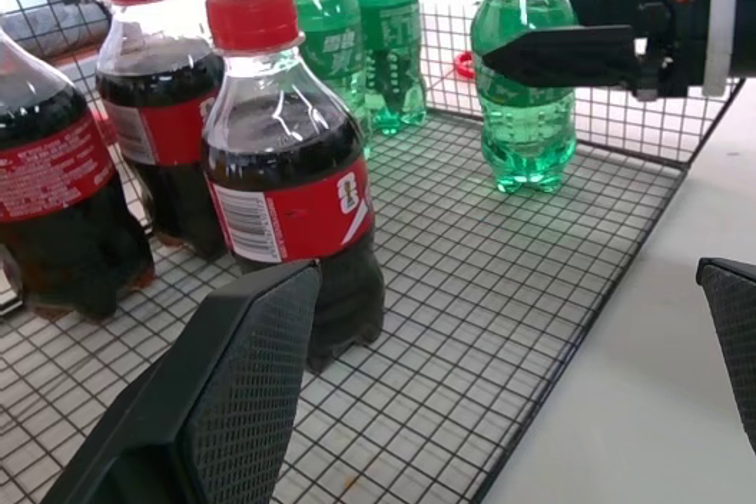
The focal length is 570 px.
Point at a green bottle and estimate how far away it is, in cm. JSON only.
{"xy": [325, 2], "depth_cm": 33.4}
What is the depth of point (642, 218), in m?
0.346
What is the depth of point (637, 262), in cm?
31.0
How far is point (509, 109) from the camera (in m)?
0.327
